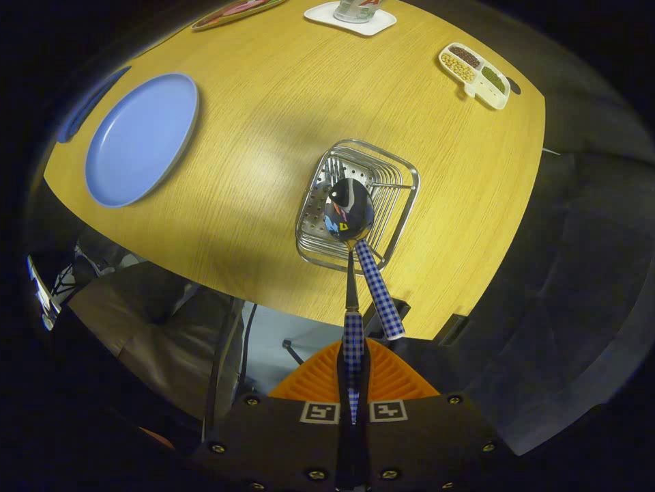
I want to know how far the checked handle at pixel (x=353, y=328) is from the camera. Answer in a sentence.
The z-distance from the camera to the checked handle at pixel (x=353, y=328) is 12.4 cm.
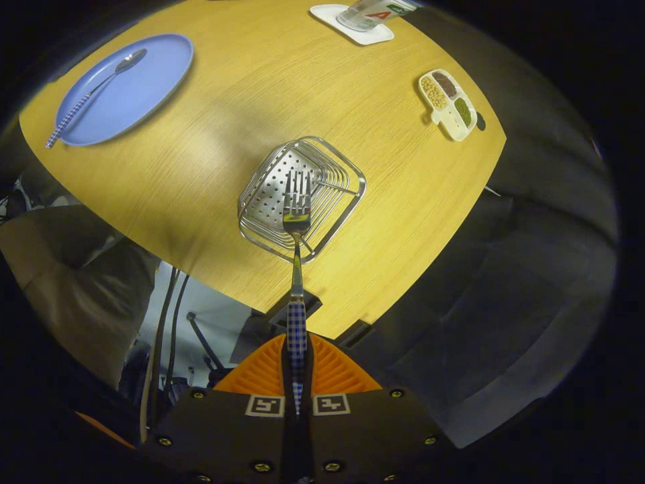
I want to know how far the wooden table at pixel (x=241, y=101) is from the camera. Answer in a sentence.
The z-distance from the camera to the wooden table at pixel (x=241, y=101) is 19.0 cm.
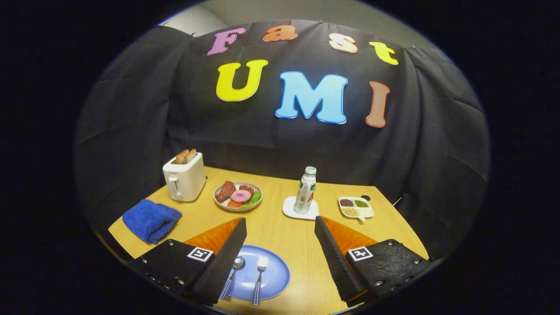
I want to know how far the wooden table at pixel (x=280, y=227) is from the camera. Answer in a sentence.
The z-distance from the camera to the wooden table at pixel (x=280, y=227) is 40.0 cm.
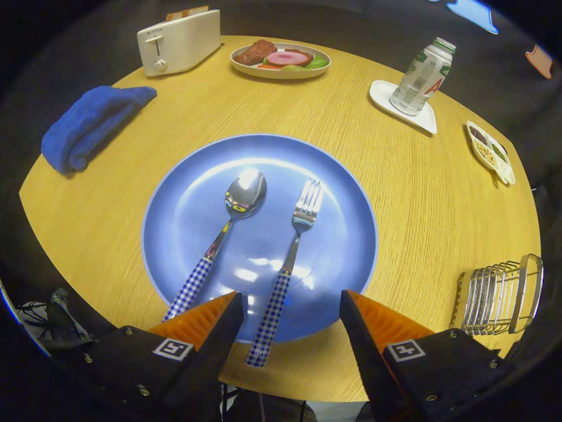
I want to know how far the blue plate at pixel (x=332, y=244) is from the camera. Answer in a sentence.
The z-distance from the camera to the blue plate at pixel (x=332, y=244) is 17.9 cm.
